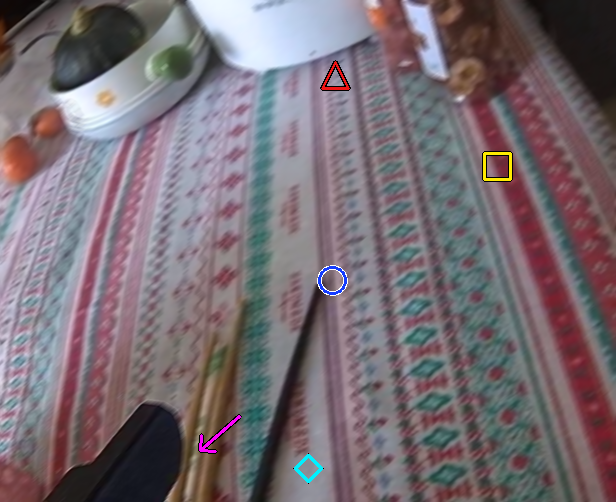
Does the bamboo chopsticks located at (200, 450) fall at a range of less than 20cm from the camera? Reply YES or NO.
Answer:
NO
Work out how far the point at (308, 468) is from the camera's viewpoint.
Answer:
Around 25.0cm
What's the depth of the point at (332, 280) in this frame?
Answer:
Around 31.4cm
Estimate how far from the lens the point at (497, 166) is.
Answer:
Around 31.4cm
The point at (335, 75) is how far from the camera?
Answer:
Around 43.9cm
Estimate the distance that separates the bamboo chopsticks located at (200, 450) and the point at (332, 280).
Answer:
Around 12.2cm
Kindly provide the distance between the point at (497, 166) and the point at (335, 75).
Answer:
Around 18.2cm
